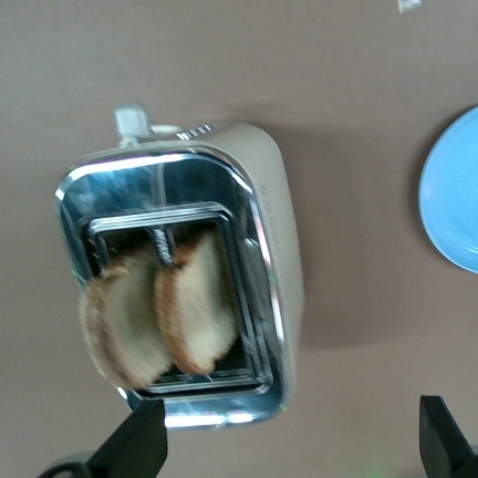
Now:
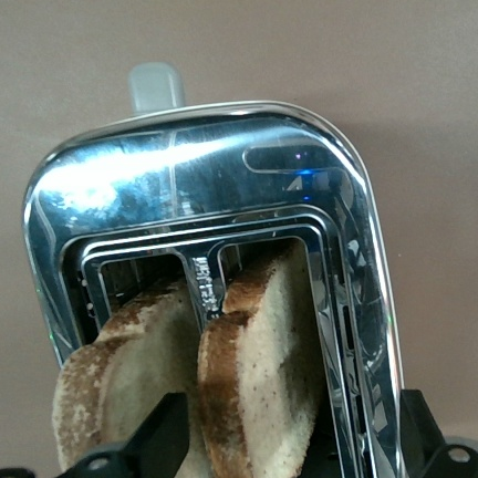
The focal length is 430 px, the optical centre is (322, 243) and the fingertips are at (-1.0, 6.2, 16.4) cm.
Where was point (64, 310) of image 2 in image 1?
[82, 259]
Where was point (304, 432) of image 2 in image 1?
[225, 332]
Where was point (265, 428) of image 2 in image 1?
[197, 326]
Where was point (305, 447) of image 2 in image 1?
[226, 341]
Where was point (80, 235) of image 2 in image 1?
[89, 216]
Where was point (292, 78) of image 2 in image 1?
[235, 91]
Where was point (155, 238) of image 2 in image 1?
[132, 218]
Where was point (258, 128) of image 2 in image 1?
[188, 160]
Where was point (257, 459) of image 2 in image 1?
[190, 340]
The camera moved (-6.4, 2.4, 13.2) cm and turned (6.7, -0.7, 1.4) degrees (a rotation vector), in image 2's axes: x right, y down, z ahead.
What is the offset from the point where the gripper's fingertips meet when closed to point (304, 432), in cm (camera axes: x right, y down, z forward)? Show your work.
Match in image 1: (225, 332)
Lens distortion: small
With the camera's turn undone = (225, 332) rotated by (-6.7, 0.7, -1.4) degrees = (230, 388)
Disparity in x = 230 - 304 = -74 px
Pixels from centre = 230 - 322 = -92 px
Depth = (focal length * move right - pixels from centre * move ahead) / disparity = (430 * (-6.4) - (-92) * 13.2) / (-74) = (-2752 - (-1214.4)) / (-74) = -1537.6 / (-74) = 20.8 cm
Right of the camera = (x - centre x) * depth / focal length = (304 - 322) * 20.8 / 430 = -0.9 cm
Down from the camera = (y - centre y) * depth / focal length = (432 - 243) * 20.8 / 430 = 9.1 cm
Offset = (right, down, depth) - fingertips = (-0.9, 9.1, 20.8) - (-1.0, 6.2, 16.4) = (0.1, 2.9, 4.4) cm
Would the fingertips close on that exact spot? no
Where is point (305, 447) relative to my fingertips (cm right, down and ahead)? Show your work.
Match in image 1: (226, 341)
Lens distortion: small
With the camera's turn undone = (226, 341) rotated by (-6.7, 0.7, -1.4) degrees = (231, 398)
Disparity in x = 231 - 305 = -74 px
Pixels from centre = 231 - 322 = -91 px
Depth = (focal length * move right - pixels from centre * move ahead) / disparity = (430 * (-6.4) - (-91) * 13.2) / (-74) = (-2752 - (-1201.2)) / (-74) = -1550.8 / (-74) = 21.0 cm
Right of the camera = (x - centre x) * depth / focal length = (305 - 322) * 21.0 / 430 = -0.8 cm
Down from the camera = (y - centre y) * depth / focal length = (447 - 243) * 21.0 / 430 = 10.0 cm
Offset = (right, down, depth) - fingertips = (-0.8, 10.0, 21.0) - (-1.0, 6.2, 16.4) = (0.2, 3.8, 4.6) cm
Would the fingertips close on that exact spot? no
